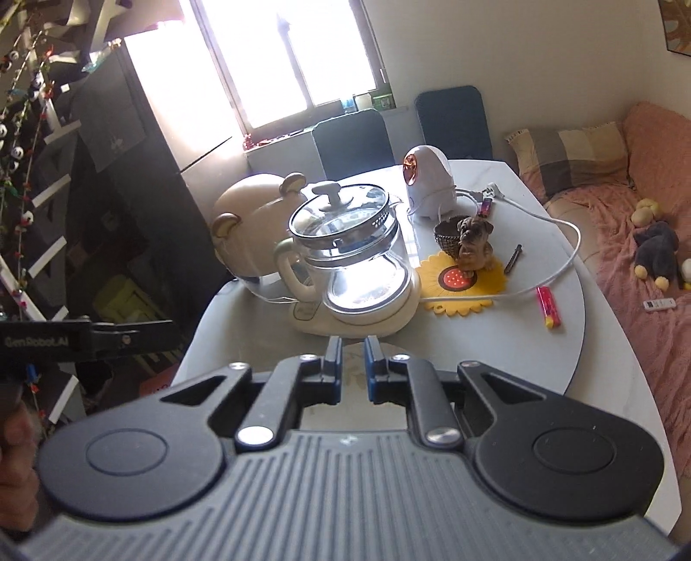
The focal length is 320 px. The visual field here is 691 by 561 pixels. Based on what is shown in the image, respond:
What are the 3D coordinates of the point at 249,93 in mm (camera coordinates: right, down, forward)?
(-600, -1043, 1670)

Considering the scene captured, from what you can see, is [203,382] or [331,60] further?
[331,60]

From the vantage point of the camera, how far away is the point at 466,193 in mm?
733

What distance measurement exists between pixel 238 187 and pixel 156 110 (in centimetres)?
95.1

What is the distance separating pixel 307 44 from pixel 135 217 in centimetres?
137.7

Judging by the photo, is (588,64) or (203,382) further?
(588,64)

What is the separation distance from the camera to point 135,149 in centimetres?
122.4

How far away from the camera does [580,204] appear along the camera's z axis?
3.873ft

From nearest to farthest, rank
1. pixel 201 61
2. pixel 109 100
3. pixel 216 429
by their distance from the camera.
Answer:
pixel 216 429, pixel 109 100, pixel 201 61

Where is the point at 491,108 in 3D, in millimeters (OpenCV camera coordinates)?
(745, -833, 1419)

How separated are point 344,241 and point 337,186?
82 mm

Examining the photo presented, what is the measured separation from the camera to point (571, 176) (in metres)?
1.28

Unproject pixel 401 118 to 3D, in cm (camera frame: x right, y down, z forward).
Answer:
(27.3, -77.2, 153.2)

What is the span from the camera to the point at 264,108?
5.643 feet

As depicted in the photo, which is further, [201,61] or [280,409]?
[201,61]

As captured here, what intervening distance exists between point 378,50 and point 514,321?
4.963 feet

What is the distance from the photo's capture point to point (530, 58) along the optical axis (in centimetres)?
119.3

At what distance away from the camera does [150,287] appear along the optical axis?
6.371ft

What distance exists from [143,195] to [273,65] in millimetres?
1028

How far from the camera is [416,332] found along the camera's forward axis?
19.45 inches

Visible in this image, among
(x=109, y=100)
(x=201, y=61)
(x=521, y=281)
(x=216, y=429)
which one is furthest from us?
(x=201, y=61)

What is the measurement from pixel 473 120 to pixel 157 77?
61.56 inches

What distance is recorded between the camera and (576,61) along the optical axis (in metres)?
1.11
